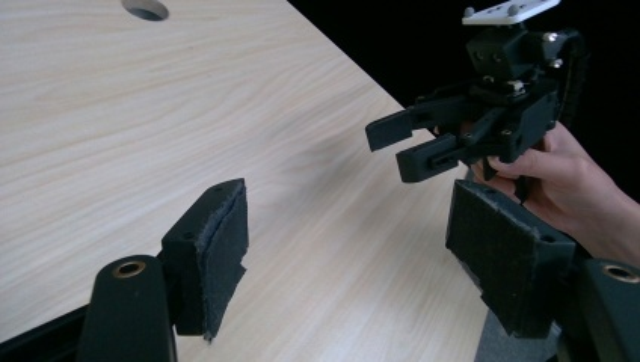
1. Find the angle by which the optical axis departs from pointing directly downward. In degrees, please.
Around 45°
